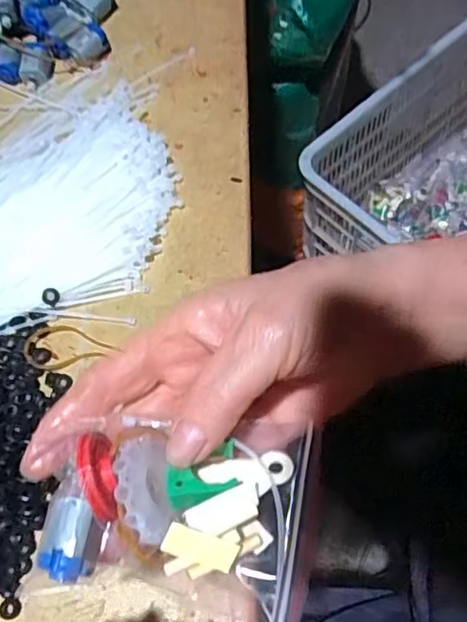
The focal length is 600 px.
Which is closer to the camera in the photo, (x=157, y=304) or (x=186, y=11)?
(x=157, y=304)

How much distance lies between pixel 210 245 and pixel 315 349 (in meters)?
0.167

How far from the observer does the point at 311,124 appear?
0.927 meters

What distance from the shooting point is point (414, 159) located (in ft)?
3.931

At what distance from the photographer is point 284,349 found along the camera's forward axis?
213mm

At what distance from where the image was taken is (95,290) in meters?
0.362

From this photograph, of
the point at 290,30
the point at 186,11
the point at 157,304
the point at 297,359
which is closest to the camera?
the point at 297,359

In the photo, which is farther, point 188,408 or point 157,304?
point 157,304

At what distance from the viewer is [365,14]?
4.779 ft

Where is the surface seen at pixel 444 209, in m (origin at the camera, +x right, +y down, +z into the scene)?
(0.382, -0.175, 1.077)

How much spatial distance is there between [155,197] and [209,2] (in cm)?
18.6

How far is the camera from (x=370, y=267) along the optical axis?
0.240 metres

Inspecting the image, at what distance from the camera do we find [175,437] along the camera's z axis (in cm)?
21.6

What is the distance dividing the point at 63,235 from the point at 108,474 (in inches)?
8.05

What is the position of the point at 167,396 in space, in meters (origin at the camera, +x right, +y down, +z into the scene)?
(-0.027, 0.037, 0.245)

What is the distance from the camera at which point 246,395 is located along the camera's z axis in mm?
212

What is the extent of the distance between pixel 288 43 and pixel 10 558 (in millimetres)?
713

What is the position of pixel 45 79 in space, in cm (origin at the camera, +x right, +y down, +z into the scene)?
(-13.1, -15.9, 44.6)

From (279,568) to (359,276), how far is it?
0.119 metres

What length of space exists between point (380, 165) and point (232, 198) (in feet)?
2.660

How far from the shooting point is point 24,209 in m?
0.387

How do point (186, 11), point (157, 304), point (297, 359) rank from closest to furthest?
point (297, 359), point (157, 304), point (186, 11)
